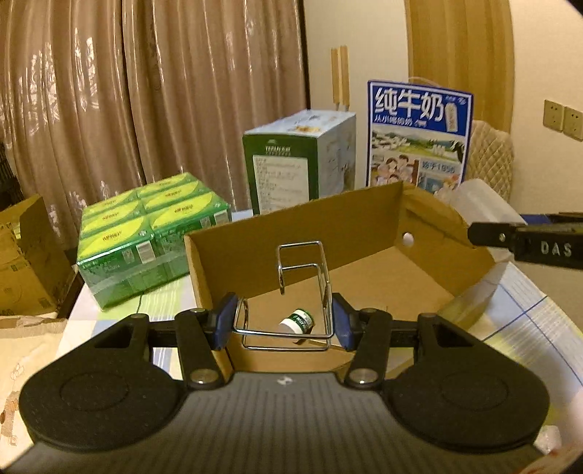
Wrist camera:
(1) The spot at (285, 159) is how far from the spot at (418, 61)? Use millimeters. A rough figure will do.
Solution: about 453 millimetres
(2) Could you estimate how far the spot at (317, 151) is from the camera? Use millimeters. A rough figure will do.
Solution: about 372 millimetres
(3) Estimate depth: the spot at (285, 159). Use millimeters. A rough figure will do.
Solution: about 400 millimetres
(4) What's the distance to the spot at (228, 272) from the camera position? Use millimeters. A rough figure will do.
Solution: about 343 millimetres
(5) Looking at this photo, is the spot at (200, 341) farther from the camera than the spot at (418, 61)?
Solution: no
